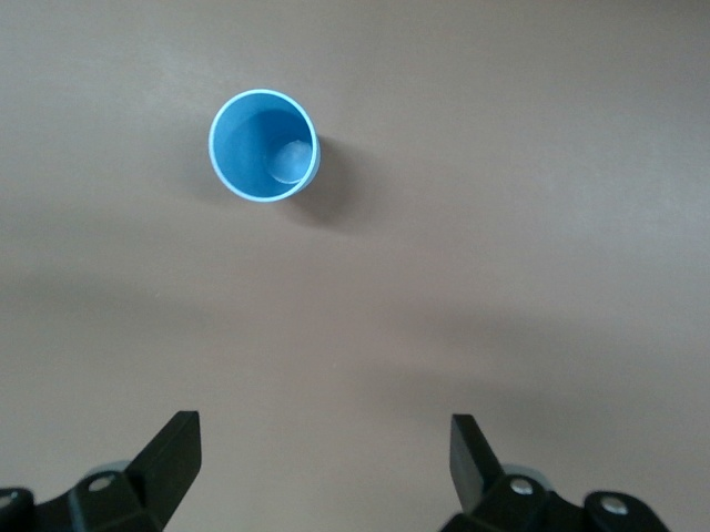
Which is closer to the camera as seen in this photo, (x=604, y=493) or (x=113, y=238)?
(x=604, y=493)

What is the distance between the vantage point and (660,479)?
17.80 inches

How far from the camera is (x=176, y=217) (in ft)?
1.389

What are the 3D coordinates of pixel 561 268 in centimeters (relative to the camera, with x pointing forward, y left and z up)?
(42.0, -20.0, -0.1)

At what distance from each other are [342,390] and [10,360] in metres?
0.355

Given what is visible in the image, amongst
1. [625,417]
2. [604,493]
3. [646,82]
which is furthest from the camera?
[625,417]

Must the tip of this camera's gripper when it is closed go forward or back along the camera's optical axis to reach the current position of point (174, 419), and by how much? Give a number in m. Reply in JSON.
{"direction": "back", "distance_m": 0.023}

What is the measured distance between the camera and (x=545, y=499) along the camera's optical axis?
10.0cm

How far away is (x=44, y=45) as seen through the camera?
40.0cm

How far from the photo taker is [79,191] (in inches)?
16.60

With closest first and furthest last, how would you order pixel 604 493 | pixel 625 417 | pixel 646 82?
pixel 604 493
pixel 646 82
pixel 625 417

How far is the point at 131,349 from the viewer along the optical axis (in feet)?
1.466

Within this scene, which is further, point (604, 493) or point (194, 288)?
point (194, 288)

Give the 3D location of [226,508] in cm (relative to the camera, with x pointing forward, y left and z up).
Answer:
(47.4, 14.6, -26.8)

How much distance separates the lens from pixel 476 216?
0.414 m

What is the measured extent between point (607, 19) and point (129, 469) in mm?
481

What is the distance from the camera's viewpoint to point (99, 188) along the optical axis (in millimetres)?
421

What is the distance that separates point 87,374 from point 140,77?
0.309 meters

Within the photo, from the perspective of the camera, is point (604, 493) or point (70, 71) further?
point (70, 71)

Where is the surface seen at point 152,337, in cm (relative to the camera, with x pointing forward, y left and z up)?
(44.4, 21.3, -7.3)

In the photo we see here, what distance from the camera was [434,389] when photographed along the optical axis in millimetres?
444

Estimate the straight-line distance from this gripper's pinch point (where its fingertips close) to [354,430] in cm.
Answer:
31.1

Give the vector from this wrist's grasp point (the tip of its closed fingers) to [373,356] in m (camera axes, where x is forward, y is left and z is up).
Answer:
(0.276, -0.027, -0.031)

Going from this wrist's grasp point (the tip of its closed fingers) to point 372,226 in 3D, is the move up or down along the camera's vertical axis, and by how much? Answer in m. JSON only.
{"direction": "up", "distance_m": 0.100}

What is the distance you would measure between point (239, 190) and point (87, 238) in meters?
0.215

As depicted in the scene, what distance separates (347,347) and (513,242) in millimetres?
195

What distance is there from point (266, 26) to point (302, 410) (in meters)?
0.379
